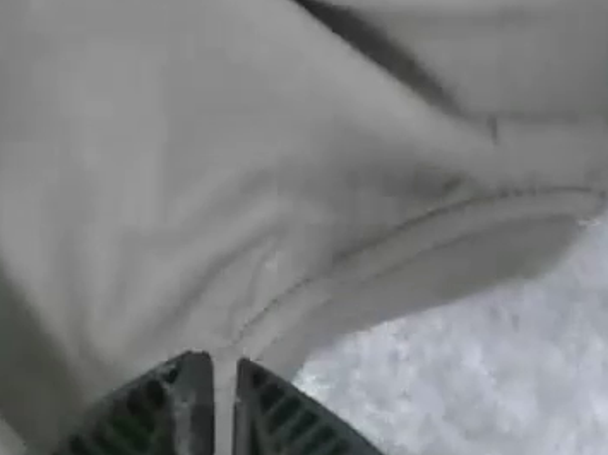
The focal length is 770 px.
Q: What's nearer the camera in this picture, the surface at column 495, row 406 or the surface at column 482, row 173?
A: The surface at column 482, row 173 is in front.
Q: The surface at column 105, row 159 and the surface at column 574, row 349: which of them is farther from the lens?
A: Looks like the surface at column 574, row 349.
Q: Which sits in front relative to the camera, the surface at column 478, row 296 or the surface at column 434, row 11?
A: The surface at column 434, row 11 is nearer.
